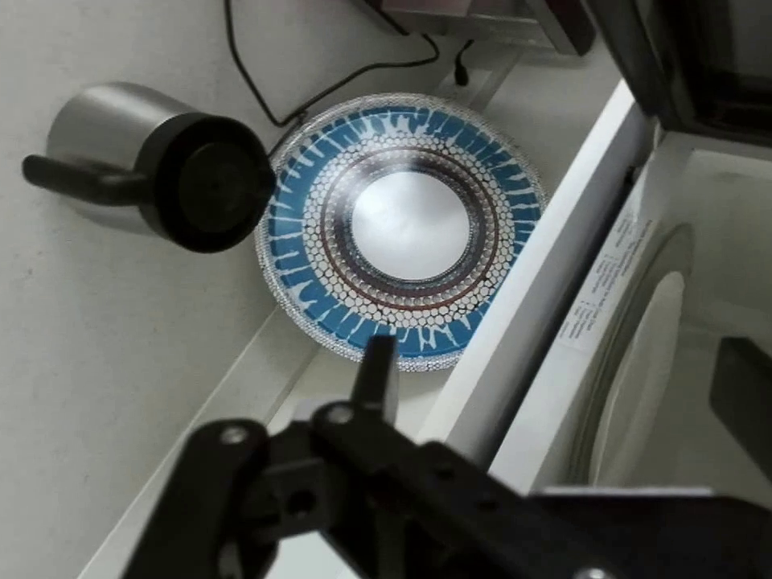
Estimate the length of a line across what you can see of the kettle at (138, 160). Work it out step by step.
Real size ~ 21.8 cm
Edges: (51, 128), (265, 208)
Size in pixels = sqrt((265 - 51)**2 + (208 - 128)**2) = 228 px
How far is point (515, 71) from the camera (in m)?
1.137
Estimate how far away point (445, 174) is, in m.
0.884
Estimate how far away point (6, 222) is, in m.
0.580
